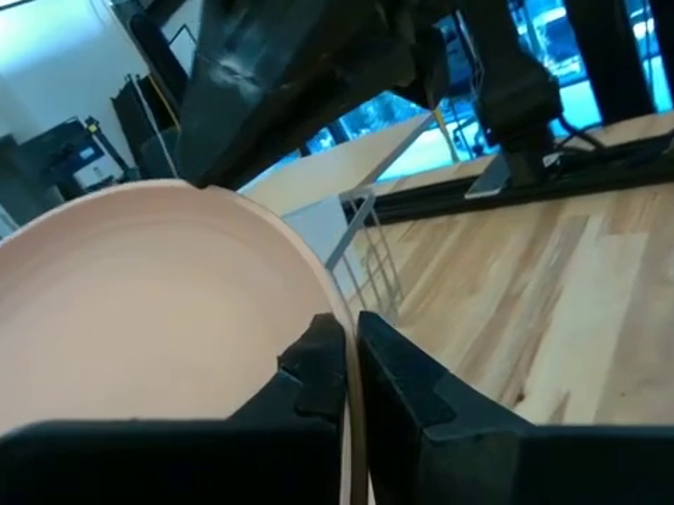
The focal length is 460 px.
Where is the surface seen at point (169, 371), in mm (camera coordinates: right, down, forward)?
(-57, 40, 151)

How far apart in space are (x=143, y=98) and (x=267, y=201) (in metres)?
3.03

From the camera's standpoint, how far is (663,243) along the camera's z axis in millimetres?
409

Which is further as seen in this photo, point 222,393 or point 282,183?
point 282,183

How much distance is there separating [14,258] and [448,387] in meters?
0.17

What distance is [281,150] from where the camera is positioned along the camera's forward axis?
0.15 metres

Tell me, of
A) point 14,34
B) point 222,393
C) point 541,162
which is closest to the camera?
point 222,393

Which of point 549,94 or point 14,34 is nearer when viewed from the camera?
point 549,94

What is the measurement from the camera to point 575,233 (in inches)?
18.92

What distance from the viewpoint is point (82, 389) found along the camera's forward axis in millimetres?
155

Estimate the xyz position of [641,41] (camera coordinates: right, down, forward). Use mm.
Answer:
(466, -325, 727)

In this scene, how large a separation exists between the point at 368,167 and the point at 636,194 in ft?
2.24

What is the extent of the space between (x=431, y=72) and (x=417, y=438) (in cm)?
15.0

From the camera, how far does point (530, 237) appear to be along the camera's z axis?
51.2 cm

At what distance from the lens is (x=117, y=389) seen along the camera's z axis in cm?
15.3

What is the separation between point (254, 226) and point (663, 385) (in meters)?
0.30

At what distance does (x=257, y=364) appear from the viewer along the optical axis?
5.57 inches

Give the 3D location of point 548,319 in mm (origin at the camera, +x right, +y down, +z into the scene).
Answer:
(179, 57, 398)

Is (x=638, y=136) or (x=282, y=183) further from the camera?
(x=282, y=183)

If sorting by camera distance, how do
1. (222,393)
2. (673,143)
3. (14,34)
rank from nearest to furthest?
1. (222,393)
2. (673,143)
3. (14,34)

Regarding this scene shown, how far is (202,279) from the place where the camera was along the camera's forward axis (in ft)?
0.51

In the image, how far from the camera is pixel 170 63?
6.504ft

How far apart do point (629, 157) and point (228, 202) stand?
1.690ft
